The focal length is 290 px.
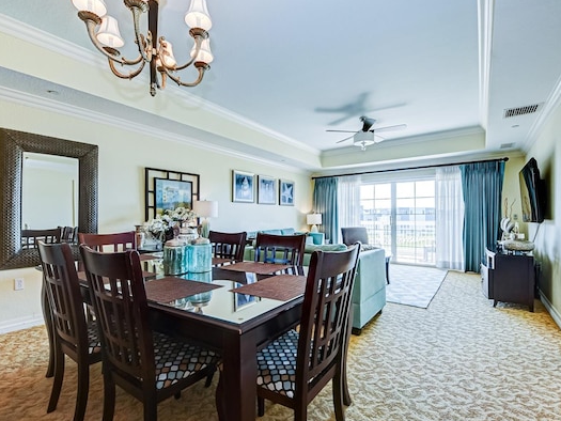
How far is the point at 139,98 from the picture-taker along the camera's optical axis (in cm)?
329

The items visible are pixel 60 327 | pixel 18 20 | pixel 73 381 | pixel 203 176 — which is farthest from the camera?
pixel 203 176

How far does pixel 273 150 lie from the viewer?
17.8 feet

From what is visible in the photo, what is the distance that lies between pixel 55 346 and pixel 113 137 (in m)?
2.65

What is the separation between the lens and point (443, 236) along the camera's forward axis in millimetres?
6168

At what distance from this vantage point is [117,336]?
1.28 metres

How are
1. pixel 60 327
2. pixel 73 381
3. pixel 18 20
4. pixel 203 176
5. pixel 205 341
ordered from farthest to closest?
pixel 203 176 > pixel 18 20 > pixel 73 381 > pixel 60 327 > pixel 205 341

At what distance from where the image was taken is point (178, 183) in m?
4.41

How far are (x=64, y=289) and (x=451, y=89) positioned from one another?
428cm

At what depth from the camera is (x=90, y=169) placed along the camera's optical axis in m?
3.35

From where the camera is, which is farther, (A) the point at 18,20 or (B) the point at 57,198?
(B) the point at 57,198

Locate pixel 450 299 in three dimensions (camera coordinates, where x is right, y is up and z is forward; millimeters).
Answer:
(2302, -1211, 3938)

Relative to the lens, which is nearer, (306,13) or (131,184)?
(306,13)

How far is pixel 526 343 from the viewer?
2598 millimetres

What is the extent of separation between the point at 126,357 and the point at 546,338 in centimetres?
350

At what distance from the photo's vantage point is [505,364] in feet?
7.33

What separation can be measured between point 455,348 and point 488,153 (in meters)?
4.59

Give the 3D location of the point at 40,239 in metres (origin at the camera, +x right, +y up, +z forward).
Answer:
(-2.47, -0.30, 2.98)

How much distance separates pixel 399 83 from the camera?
11.4 ft

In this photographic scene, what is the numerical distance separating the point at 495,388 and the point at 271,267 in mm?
1692

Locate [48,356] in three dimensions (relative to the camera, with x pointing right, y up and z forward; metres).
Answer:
(-1.92, -1.21, 2.38)

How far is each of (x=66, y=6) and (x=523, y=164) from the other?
700cm

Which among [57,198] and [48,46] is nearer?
[48,46]
